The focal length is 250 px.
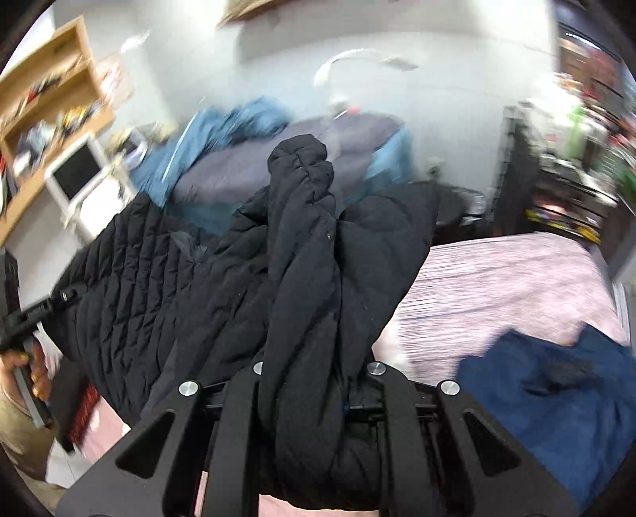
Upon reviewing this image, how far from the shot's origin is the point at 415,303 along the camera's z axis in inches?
17.18

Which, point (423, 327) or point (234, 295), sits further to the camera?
point (423, 327)

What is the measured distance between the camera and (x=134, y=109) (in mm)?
1620

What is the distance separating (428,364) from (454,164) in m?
1.123

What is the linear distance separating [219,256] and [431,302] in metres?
0.387

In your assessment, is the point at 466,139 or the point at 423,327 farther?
the point at 466,139

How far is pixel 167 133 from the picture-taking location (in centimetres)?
191.7

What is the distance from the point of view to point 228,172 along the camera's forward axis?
107.9cm

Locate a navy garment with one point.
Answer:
(556, 398)

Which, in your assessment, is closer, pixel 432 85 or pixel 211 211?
pixel 432 85

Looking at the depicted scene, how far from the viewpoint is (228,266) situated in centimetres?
20.1

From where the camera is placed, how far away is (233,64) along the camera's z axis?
1.223 meters

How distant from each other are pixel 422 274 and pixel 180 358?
1.484ft

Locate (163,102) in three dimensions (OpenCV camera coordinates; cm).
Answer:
(-162.4, -165.7, 183.1)

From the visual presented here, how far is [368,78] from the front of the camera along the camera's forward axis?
0.971 metres

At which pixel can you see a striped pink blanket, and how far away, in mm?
(497,278), 395 mm

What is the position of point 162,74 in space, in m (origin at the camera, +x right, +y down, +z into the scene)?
(-1.490, -1.779, 1.502)

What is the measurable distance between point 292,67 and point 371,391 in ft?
5.073

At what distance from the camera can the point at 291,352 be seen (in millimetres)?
79
